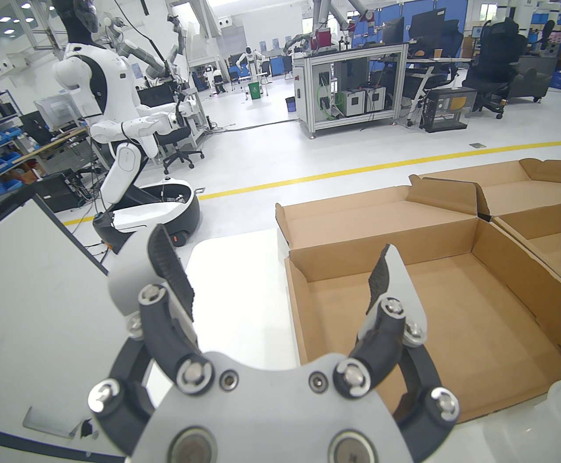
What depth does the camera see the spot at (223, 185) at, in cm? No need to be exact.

The spot at (223, 185) sits about 221 cm away.

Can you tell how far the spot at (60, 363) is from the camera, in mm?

Its depth is about 341 mm.

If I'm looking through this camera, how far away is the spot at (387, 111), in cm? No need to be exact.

Somewhere near 269 cm.

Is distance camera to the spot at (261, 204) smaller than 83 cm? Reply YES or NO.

NO

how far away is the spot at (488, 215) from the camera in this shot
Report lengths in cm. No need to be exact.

Its depth is about 33 cm.

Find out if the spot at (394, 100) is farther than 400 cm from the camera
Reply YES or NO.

NO

